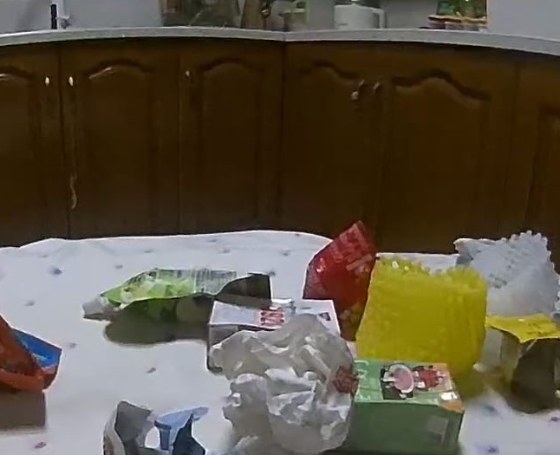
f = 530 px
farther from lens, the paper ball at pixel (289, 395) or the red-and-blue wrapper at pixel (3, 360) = the red-and-blue wrapper
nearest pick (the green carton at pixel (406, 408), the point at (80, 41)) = the green carton at pixel (406, 408)
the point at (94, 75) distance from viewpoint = 145.4 cm
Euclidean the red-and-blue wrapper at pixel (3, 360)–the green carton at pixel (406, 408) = 22.5 cm
